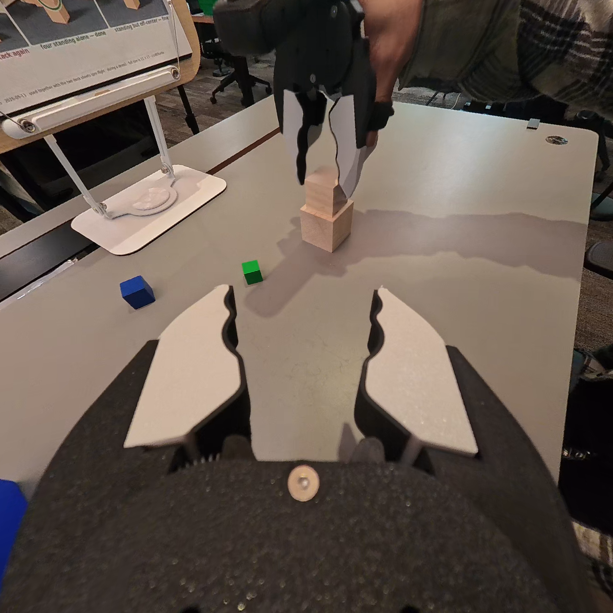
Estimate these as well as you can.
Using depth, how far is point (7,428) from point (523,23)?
57.4 centimeters
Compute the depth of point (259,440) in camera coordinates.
22.2 centimeters
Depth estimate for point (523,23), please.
21.1 centimeters
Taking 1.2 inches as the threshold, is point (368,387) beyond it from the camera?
yes
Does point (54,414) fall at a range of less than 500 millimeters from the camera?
yes
